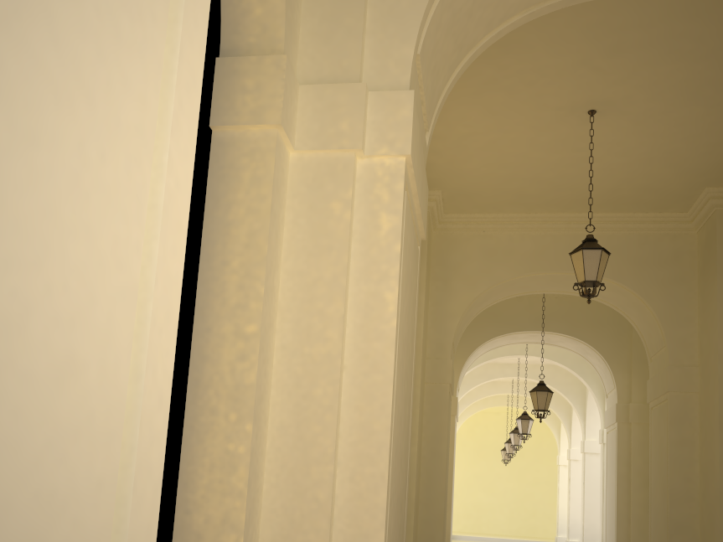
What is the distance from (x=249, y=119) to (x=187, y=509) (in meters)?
2.23

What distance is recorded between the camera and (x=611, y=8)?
26.5 ft

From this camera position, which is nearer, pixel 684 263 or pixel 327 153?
pixel 327 153

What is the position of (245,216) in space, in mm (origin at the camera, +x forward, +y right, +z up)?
(4255, -658, 302)

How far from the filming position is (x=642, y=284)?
41.6ft

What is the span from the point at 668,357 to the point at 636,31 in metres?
5.98

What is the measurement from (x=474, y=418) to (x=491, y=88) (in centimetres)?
3086

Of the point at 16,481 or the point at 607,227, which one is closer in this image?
the point at 16,481

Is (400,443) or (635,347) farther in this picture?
(635,347)

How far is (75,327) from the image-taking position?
2.92 ft

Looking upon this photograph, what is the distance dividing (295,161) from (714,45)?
236 inches

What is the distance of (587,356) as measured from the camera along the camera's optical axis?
58.3 ft

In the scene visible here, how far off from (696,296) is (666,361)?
1190 mm

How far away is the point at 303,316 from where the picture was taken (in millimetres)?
4337

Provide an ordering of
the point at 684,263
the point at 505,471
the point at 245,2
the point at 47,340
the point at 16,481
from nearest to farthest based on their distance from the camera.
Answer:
the point at 16,481 → the point at 47,340 → the point at 245,2 → the point at 684,263 → the point at 505,471

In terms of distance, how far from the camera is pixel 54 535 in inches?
32.4

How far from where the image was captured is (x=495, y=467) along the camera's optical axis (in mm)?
37445

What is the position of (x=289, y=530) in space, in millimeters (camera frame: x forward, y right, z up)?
(3956, -405, -1452)

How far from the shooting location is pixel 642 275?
12744 millimetres

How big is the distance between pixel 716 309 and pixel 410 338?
8046 mm

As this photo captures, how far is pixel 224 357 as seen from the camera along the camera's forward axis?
4015mm

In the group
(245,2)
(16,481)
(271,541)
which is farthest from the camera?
(245,2)

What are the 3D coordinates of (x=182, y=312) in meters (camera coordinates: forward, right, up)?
(3.95, -0.97, -0.23)
